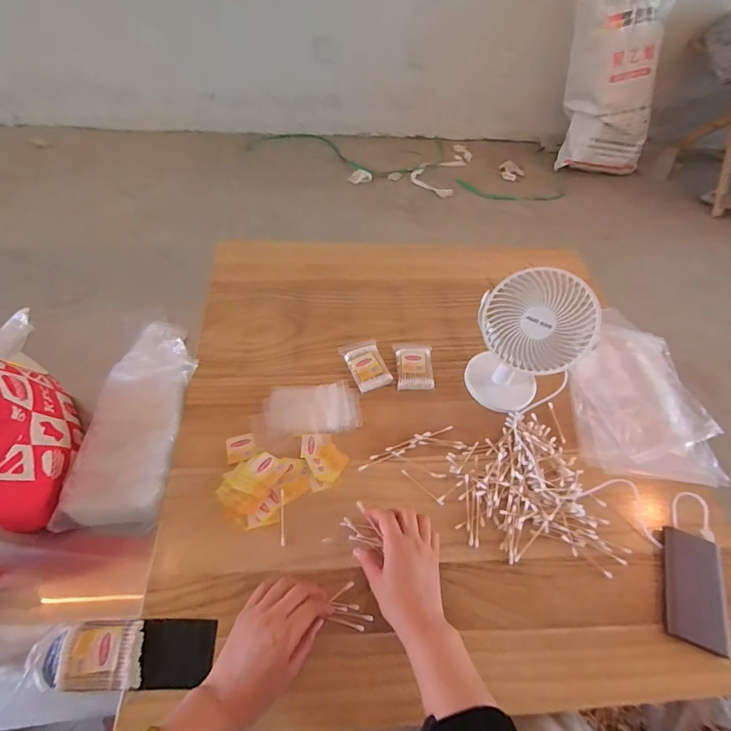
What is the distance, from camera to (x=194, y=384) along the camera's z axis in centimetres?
62.7

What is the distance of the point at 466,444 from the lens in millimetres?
608

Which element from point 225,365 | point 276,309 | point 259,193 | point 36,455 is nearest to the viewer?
point 36,455

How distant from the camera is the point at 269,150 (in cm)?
191.8

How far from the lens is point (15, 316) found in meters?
0.744

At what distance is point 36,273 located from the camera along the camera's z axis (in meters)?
0.877

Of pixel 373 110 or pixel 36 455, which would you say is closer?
pixel 36 455

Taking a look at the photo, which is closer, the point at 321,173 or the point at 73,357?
the point at 73,357

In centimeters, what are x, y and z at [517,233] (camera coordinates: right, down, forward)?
(63.9, -55.4, 170.2)

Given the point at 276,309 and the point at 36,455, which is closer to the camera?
the point at 36,455

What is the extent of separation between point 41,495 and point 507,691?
0.600 meters

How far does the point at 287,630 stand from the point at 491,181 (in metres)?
2.097

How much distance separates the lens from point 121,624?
0.452m

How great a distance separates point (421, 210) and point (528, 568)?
1639 millimetres

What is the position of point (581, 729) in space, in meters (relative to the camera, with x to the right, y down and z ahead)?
(0.234, 0.395, 0.439)

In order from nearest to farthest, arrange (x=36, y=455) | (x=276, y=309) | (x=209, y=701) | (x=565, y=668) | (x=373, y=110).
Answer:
(x=209, y=701) → (x=565, y=668) → (x=36, y=455) → (x=276, y=309) → (x=373, y=110)

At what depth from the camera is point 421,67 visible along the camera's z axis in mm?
1990

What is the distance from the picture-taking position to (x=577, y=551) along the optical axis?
0.530m

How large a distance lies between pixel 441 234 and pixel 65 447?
1.597 m

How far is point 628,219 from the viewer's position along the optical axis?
6.328ft

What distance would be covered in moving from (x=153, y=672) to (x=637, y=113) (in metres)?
2.617

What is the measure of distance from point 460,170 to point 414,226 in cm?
47.7

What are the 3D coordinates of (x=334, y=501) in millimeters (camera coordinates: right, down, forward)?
(-42, 184, 546)
